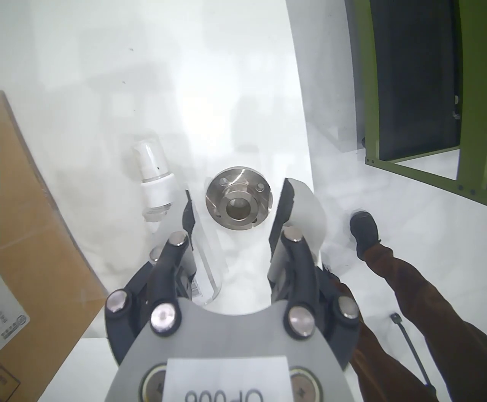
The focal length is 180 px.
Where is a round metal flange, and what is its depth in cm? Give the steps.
Position in the image: (239, 196)
Endpoints: (206, 198), (272, 198)
Span in the image = 272 − 206 = 66 px
Actual span ≈ 5.4 cm
Distance = focal length × actual span / span in the image = 180 × 5.4 / 66 = 14.7 cm
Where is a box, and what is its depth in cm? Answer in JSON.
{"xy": [51, 295], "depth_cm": 16.0}
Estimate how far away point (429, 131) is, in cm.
53.7
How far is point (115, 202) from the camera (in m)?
0.17
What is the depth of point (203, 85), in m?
0.13
